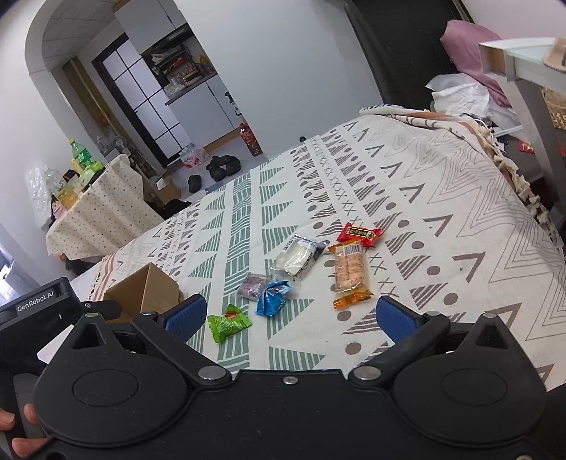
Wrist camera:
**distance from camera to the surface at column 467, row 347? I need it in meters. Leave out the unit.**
0.06

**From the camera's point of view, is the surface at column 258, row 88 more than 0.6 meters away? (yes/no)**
yes

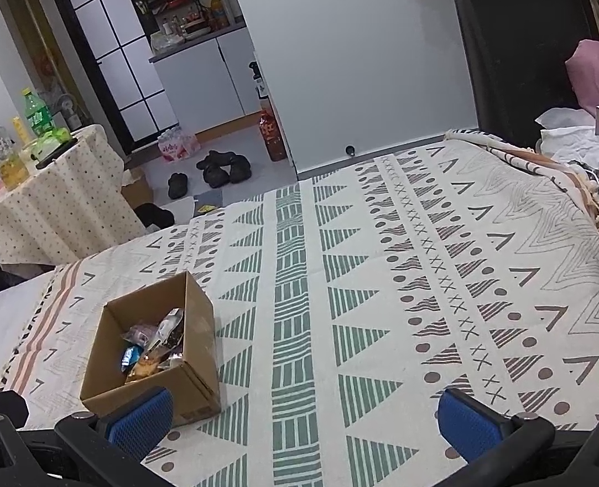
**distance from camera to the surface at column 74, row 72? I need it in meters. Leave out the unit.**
2.93

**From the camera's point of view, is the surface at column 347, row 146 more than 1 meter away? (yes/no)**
yes

